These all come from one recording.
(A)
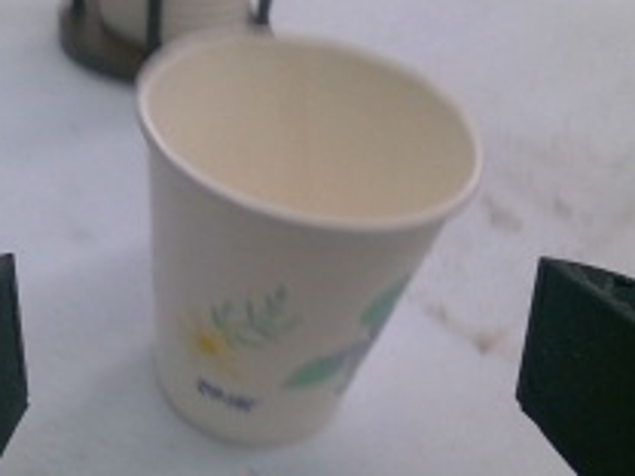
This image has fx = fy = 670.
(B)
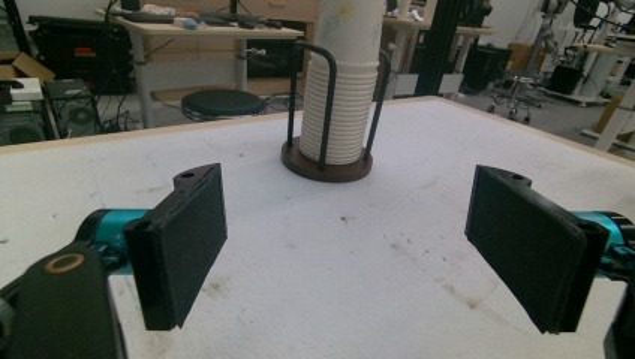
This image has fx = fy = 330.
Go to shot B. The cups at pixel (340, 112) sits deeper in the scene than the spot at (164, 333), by 146 mm.
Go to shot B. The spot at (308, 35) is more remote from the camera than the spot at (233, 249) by 2505 mm.
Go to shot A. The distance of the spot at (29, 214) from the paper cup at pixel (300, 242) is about 140 mm.
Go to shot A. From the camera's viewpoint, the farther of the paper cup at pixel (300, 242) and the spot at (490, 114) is the spot at (490, 114).
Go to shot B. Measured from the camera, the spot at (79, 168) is 315 mm away.
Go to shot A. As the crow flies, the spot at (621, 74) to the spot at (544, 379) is 358 mm.
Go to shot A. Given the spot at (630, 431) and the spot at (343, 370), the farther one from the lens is the spot at (343, 370).
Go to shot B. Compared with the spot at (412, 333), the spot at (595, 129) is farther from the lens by 2679 mm.
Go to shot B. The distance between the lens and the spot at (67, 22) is 2056 mm.
